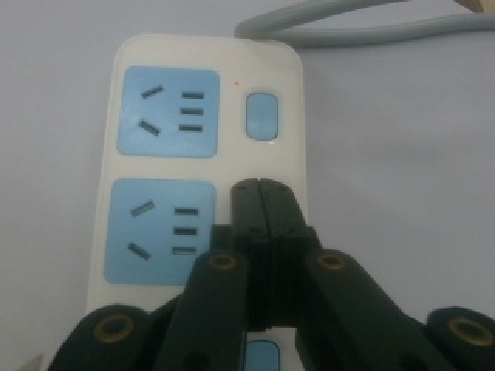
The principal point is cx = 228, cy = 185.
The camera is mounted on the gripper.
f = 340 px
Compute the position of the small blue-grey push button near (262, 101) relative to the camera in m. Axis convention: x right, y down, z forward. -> (0.012, -0.030, 0.122)
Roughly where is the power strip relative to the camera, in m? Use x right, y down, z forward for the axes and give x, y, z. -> (-0.008, -0.021, 0.118)
